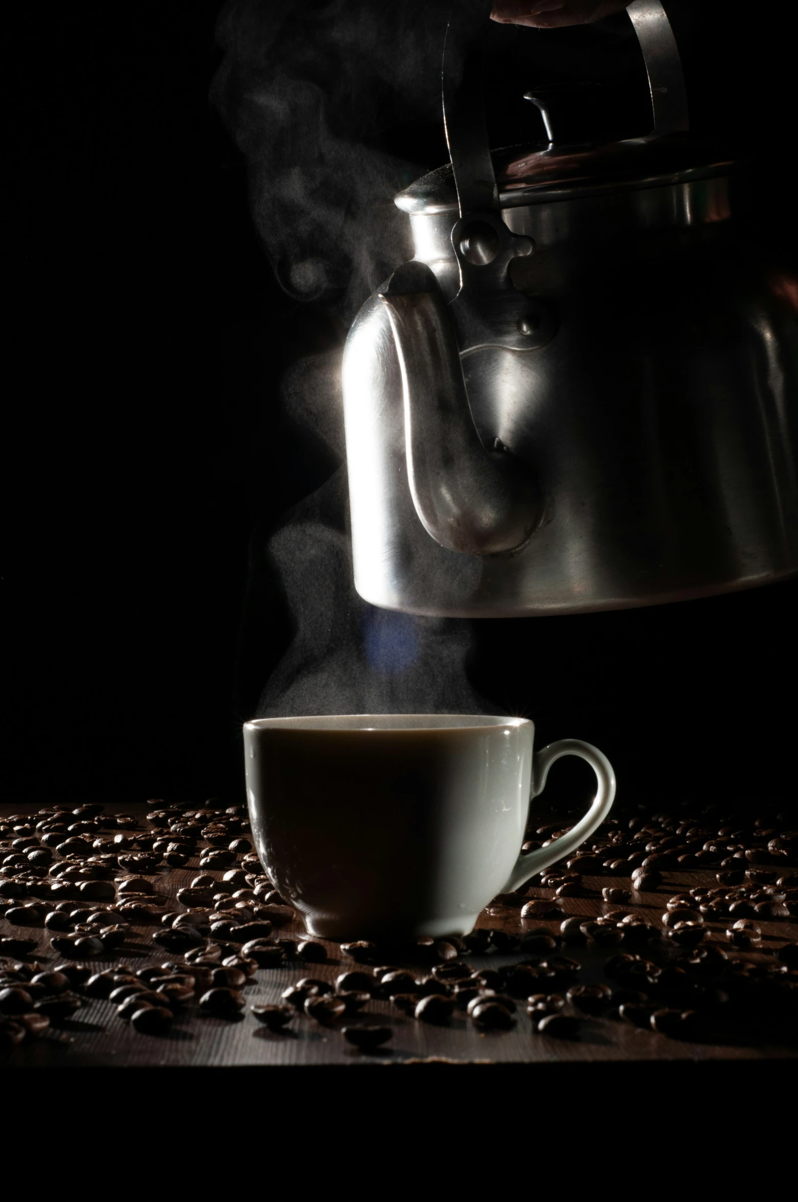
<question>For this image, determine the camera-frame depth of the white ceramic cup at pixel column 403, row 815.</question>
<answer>About 50.1 centimetres.</answer>
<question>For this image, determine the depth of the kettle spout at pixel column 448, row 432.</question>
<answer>About 52.9 centimetres.</answer>
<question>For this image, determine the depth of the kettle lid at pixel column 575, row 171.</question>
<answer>About 53.6 centimetres.</answer>
